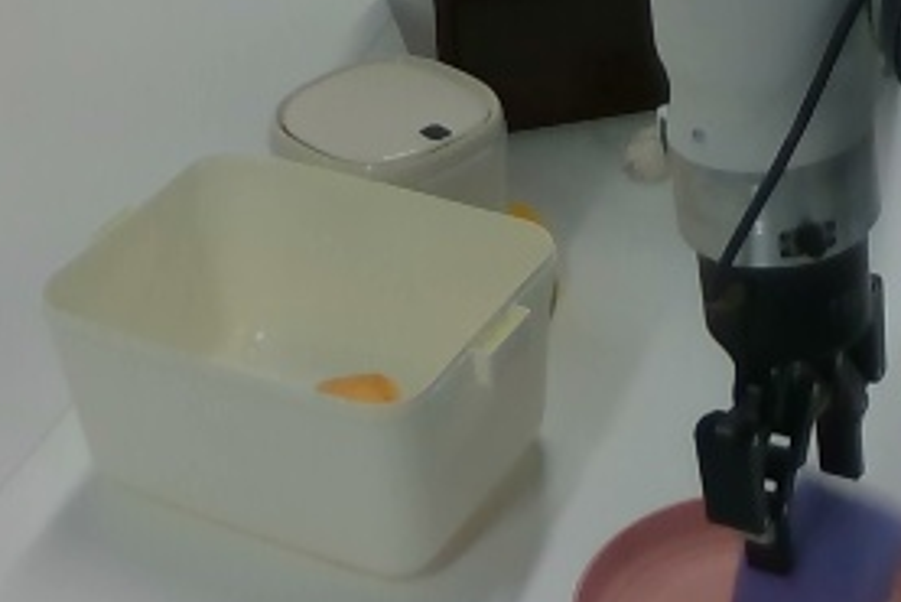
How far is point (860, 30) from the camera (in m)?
0.786
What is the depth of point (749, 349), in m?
0.861
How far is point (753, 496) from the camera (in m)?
0.873
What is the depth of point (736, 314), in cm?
85.5
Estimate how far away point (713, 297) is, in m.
0.862
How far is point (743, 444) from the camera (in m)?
0.855
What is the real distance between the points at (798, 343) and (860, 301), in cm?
3.4
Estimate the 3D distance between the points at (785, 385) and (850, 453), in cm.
10.5
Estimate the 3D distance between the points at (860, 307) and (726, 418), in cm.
7.5
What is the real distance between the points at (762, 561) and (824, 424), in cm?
8.6
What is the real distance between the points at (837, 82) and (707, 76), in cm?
5.3
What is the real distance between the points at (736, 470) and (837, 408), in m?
0.113
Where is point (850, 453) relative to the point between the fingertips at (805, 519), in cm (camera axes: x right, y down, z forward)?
2.4, -3.1, 0.8
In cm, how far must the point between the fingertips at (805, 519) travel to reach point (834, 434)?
4.4
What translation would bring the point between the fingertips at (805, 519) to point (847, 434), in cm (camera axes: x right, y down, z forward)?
2.1, -4.1, 0.2
